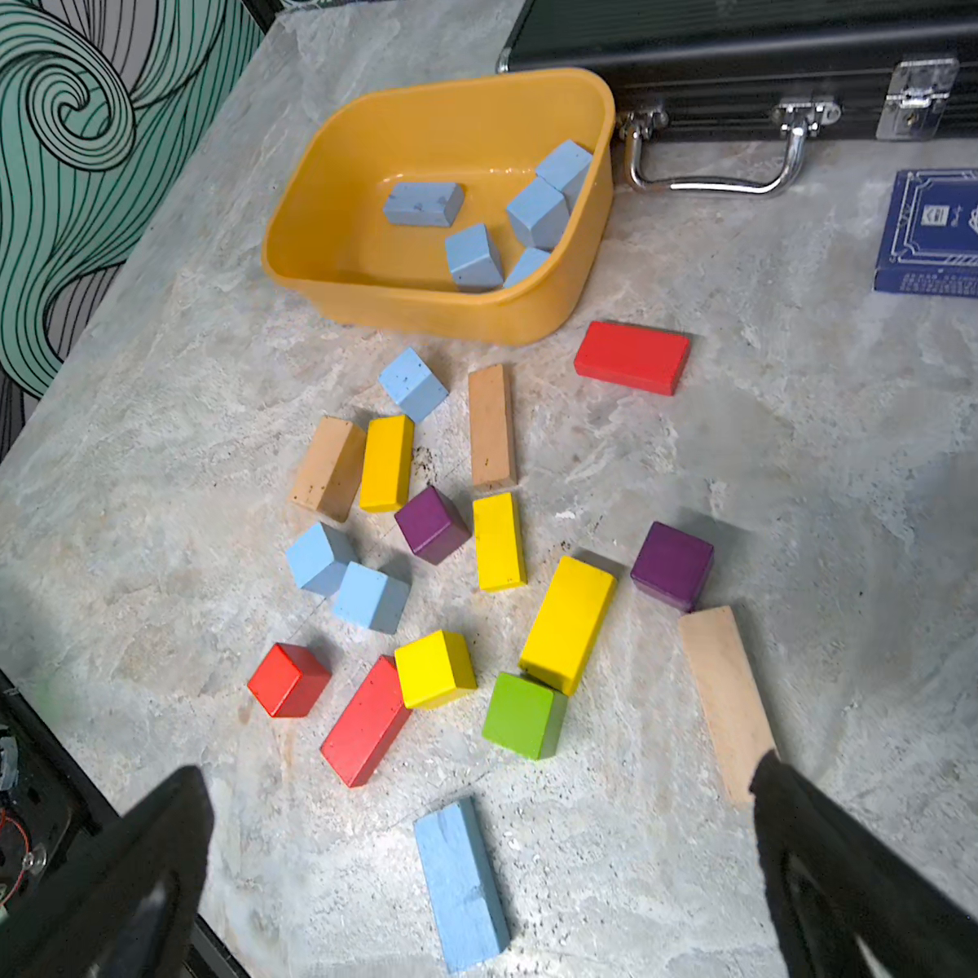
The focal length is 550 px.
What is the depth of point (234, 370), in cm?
47.7
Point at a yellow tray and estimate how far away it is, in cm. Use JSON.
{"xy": [473, 134], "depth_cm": 40.5}
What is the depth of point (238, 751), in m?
0.349
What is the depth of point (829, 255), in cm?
30.9
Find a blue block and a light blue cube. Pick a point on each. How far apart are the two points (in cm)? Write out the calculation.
Blue block: at (468, 911), depth: about 25.5 cm
Light blue cube: at (414, 389), depth: about 35.5 cm
Gap across the image: about 24.5 cm
Depth gap = 35.5 - 25.5 = 10.0 cm
Distance = sqrt(gap across the image^2 + depth gap^2) = sqrt(24.5^2 + 10.0^2) = 26.5 cm
